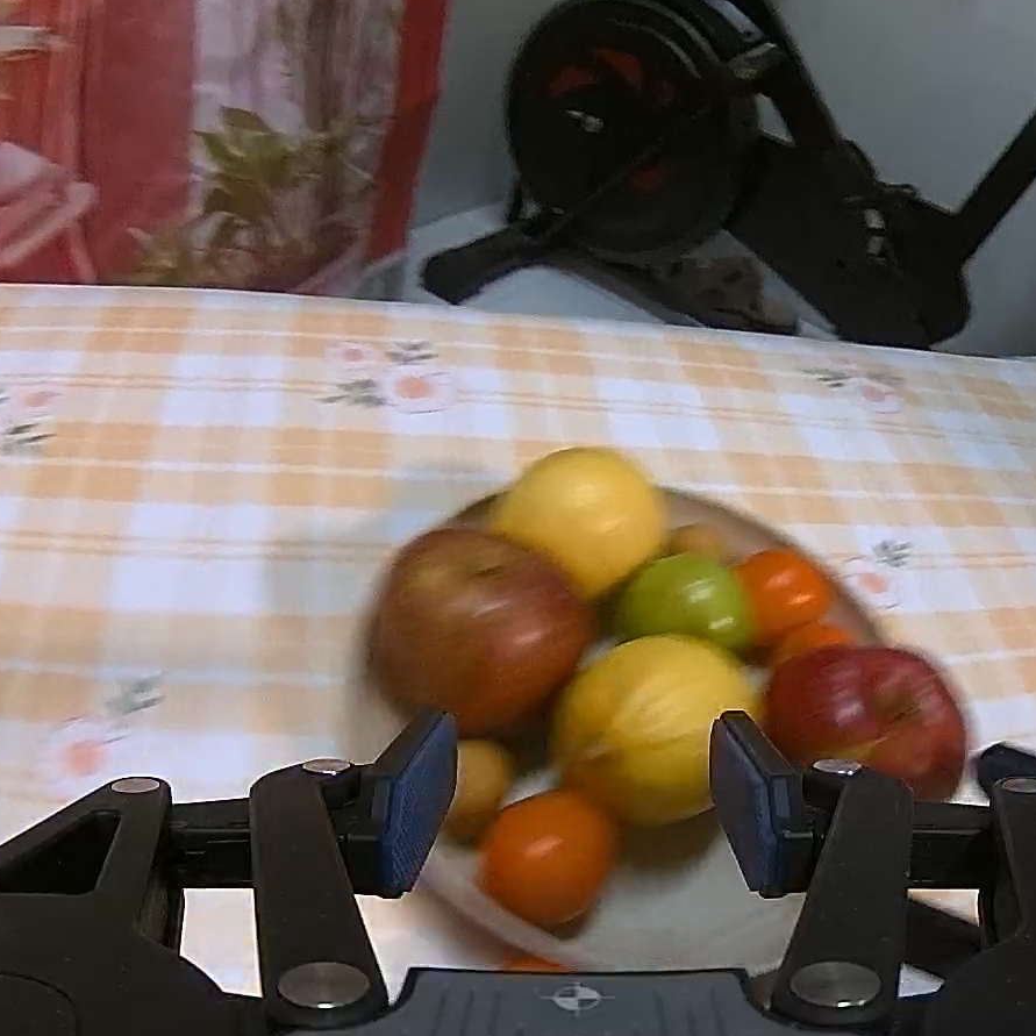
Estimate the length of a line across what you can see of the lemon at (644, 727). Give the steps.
Actual size ≈ 5.3 cm
Endpoints: (607, 809), (688, 636)
Size in pixels = √((688 - 607)² + (809 - 636)²) = 191 px
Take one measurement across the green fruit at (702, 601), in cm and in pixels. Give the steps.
Actual size ≈ 4.3 cm
Endpoints: (621, 593), (750, 606)
Size in pixels = √((750 - 621)² + (606 - 593)²) = 130 px
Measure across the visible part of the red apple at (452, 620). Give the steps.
Actual size ≈ 5.9 cm
Endpoints: (383, 587), (568, 676)
Size in pixels = √((568 - 383)² + (676 - 587)²) = 205 px
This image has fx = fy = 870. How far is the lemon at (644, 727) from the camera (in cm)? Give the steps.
Distance = focal length · actual size / size in pixels = 870 · 5.3 / 191 = 24.1 cm
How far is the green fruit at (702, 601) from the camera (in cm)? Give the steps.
Distance = focal length · actual size / size in pixels = 870 · 4.3 / 130 = 28.8 cm
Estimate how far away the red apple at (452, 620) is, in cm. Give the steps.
Distance = focal length · actual size / size in pixels = 870 · 5.9 / 205 = 25.0 cm
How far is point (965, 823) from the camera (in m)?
0.097
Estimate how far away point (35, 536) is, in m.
0.289
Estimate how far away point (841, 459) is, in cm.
43.6
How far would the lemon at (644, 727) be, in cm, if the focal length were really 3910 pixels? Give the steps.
Distance = focal length · actual size / size in pixels = 3910 · 5.3 / 191 = 108.5 cm
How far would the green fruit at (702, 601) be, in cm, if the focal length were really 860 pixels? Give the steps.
Distance = focal length · actual size / size in pixels = 860 · 4.3 / 130 = 28.4 cm
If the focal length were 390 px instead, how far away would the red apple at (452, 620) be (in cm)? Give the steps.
Distance = focal length · actual size / size in pixels = 390 · 5.9 / 205 = 11.2 cm
